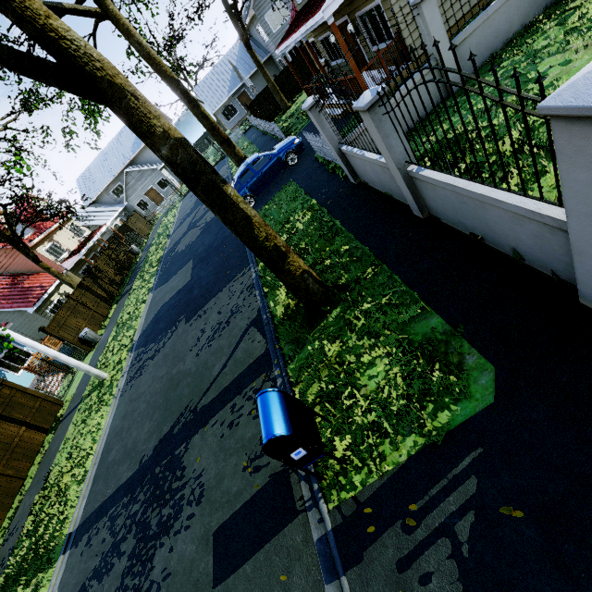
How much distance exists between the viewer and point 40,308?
71.3 ft

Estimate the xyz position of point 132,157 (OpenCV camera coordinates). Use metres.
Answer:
(-21.05, -17.83, 38.16)

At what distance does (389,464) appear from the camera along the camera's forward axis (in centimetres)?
368

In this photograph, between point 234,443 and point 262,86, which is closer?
point 234,443

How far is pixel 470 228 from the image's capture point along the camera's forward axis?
15.5ft

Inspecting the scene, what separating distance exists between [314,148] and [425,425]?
36.0 feet

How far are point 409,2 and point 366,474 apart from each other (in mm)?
9683

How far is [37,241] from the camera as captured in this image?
24.3m

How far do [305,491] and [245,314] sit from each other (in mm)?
5019

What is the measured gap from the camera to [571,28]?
6359 mm

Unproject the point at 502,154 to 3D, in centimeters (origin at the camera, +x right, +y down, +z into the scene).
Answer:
(378, -260, 542)

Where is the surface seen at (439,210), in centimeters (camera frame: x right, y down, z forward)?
(256, -152, 527)

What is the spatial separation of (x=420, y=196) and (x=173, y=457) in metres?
7.50

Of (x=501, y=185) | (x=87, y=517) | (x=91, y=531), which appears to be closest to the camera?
(x=501, y=185)

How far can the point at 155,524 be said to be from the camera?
565 cm

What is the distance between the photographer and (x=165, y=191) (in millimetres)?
38906

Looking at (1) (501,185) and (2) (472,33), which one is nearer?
(1) (501,185)

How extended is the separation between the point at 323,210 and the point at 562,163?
22.9 ft

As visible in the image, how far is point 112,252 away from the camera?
975 inches

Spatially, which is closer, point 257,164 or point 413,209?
point 413,209

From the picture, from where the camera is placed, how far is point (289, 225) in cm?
953

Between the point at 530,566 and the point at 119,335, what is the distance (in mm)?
16756

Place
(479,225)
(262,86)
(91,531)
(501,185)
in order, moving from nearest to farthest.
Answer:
1. (479,225)
2. (501,185)
3. (91,531)
4. (262,86)
